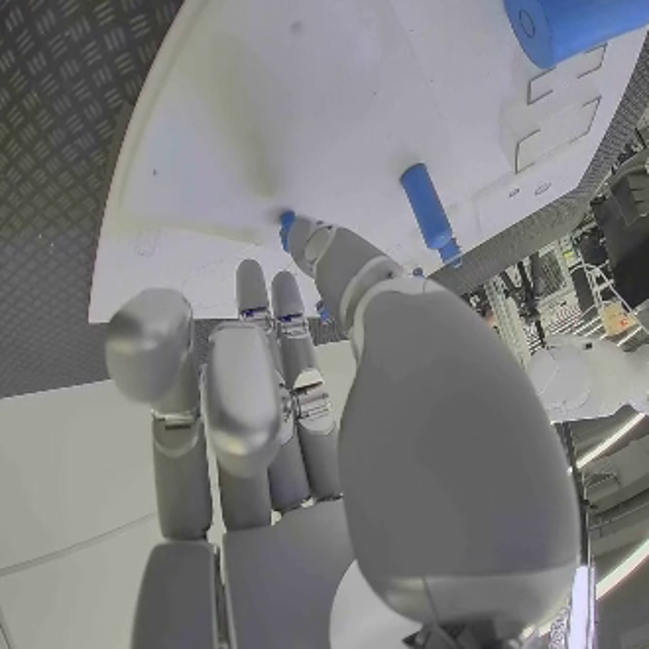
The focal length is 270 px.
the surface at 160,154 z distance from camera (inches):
3.6
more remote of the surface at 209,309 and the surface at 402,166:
surface at 209,309
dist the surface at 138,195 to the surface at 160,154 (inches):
0.9
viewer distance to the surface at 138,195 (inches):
4.1
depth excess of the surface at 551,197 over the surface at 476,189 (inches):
2.3
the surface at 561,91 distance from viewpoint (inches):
3.6
